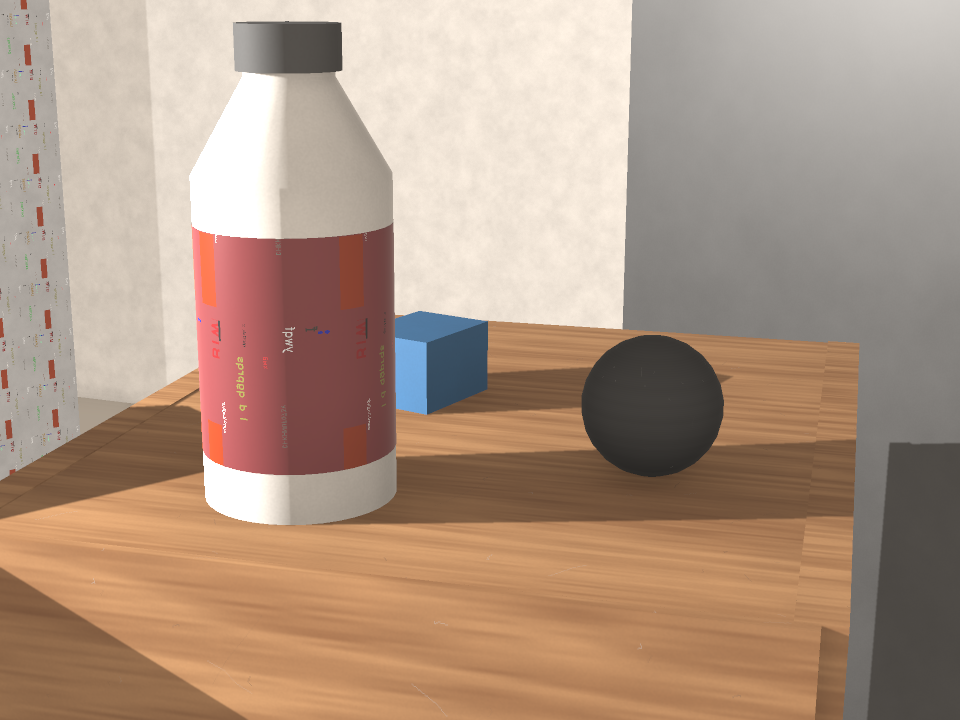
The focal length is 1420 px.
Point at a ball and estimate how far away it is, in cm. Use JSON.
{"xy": [652, 405], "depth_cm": 42.0}
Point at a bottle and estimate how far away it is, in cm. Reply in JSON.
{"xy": [294, 289], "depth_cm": 38.6}
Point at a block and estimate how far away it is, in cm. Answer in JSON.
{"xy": [439, 360], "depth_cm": 50.8}
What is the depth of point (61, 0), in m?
4.046
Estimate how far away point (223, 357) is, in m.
0.397
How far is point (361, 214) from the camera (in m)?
0.390
